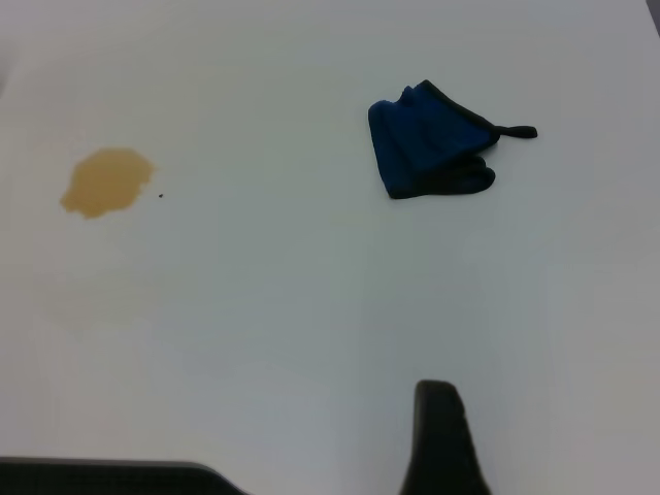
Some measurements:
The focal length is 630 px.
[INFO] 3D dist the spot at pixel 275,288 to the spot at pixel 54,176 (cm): 25.7
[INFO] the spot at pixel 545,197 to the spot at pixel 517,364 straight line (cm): 17.1
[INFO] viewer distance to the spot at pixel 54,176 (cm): 61.6
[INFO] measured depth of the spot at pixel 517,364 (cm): 49.1
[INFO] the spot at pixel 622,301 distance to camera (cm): 51.7
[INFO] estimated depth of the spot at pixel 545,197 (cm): 57.8
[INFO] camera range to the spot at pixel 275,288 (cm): 53.9
